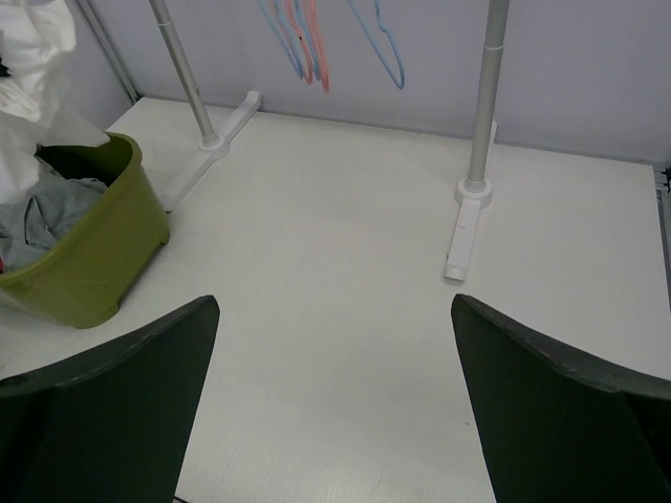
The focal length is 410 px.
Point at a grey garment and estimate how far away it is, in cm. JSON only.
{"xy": [36, 222], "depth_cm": 53.6}
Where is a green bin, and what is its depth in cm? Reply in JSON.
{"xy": [76, 285], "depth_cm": 52.6}
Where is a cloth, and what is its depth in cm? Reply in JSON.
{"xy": [38, 37], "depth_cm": 35.2}
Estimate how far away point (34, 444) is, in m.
0.06
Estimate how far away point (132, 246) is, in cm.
60.3
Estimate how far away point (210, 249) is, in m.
0.68
